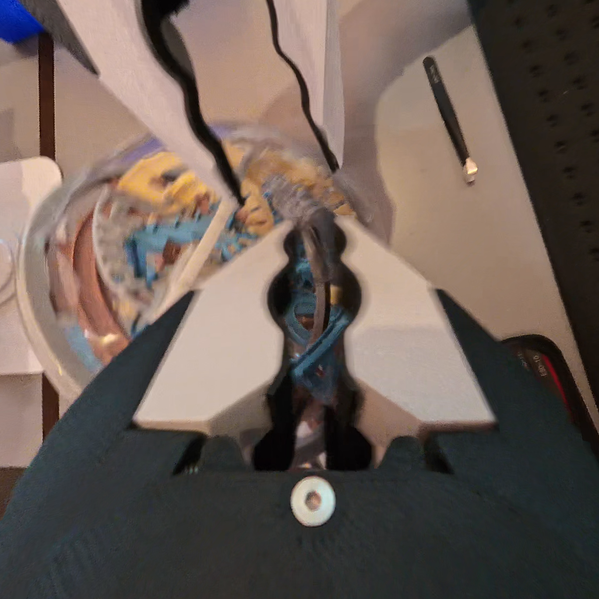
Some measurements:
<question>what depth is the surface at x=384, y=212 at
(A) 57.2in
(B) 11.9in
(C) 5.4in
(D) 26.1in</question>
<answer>B</answer>
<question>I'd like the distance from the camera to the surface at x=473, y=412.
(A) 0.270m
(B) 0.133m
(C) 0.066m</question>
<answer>C</answer>
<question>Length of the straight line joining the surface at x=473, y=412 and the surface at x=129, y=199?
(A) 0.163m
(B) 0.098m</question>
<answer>A</answer>
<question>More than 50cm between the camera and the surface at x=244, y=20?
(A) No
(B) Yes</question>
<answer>A</answer>
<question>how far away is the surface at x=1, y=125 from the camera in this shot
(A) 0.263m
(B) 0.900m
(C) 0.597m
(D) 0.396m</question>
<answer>D</answer>
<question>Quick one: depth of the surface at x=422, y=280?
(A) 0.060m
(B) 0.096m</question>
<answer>B</answer>
